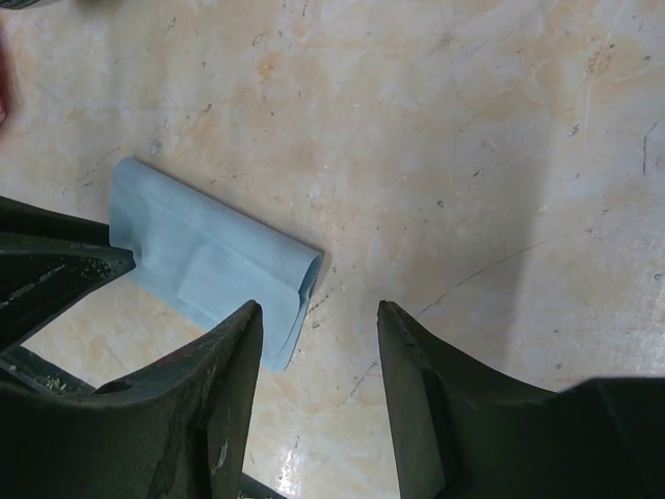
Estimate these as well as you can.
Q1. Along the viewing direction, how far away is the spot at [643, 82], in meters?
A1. 0.126 meters

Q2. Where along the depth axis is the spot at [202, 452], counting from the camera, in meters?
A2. 0.074 meters

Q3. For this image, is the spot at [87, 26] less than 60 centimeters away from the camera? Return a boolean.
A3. True

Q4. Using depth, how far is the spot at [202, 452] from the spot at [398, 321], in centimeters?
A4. 6.4 centimeters

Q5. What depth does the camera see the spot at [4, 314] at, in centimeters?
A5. 19.5 centimeters

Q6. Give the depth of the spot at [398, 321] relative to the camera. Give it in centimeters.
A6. 11.8 centimeters

